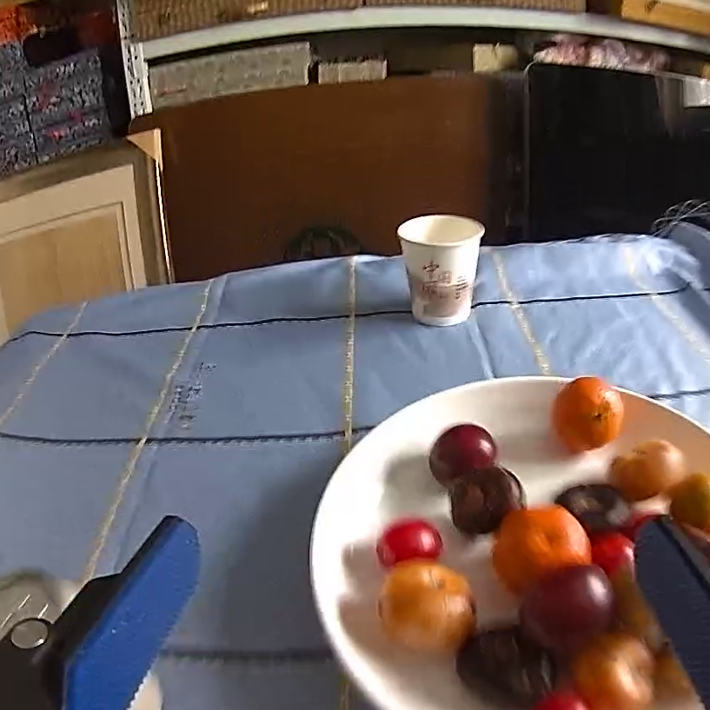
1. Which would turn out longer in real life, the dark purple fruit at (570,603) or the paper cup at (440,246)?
the paper cup
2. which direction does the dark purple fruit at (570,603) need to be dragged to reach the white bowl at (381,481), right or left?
left
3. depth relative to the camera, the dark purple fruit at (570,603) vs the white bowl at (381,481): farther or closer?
closer
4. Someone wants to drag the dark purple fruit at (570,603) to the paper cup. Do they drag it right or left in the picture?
left
